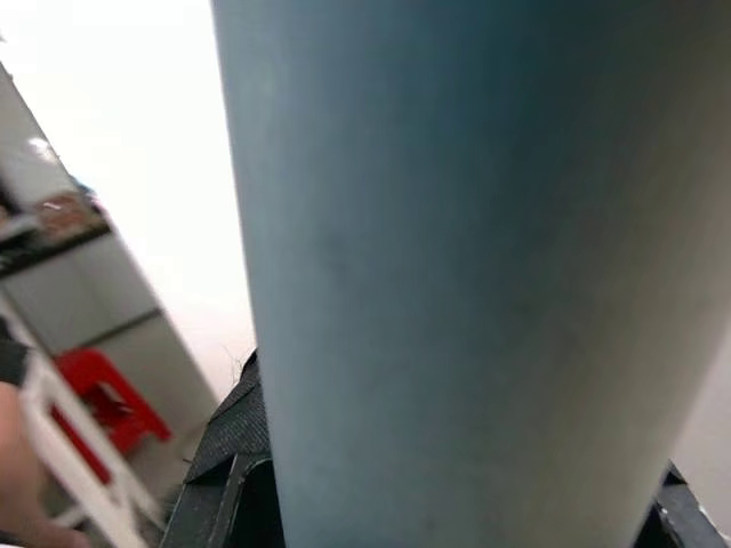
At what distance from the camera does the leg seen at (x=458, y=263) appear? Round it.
Maybe 4 cm.
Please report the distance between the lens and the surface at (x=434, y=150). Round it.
I'd estimate 4 cm.
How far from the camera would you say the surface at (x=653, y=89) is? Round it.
Its depth is about 4 cm.
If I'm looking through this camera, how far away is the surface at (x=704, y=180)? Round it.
About 4 cm from the camera.
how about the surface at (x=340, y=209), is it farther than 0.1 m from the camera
No
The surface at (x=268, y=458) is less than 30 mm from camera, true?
No
